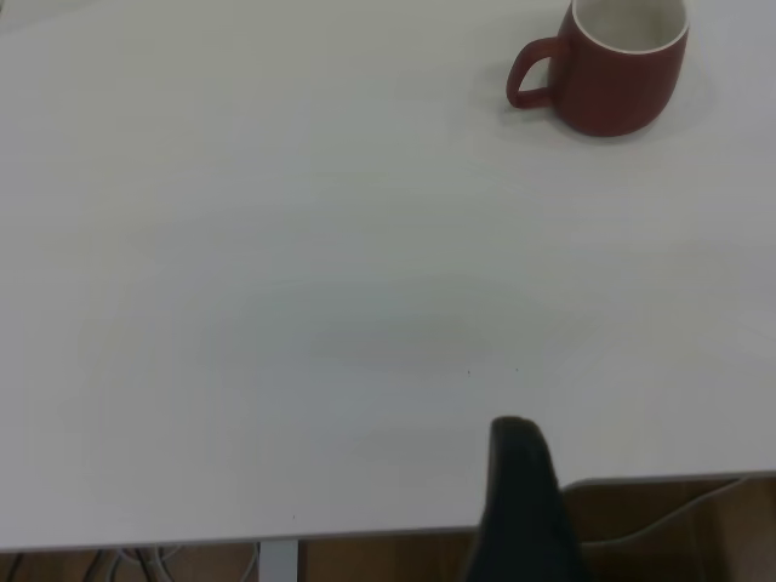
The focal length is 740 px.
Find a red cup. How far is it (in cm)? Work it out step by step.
Position in the image: (615, 55)
Edge pixels: (512, 68), (679, 68)
Size in the image = 679 - 512 = 167 px
Physical size ≈ 11.5 cm
Distance = focal length * physical size / size in the image = 740 * 11.5 / 167 = 51.0 cm
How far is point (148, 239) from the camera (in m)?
0.551
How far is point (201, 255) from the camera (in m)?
0.544
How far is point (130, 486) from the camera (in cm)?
47.3
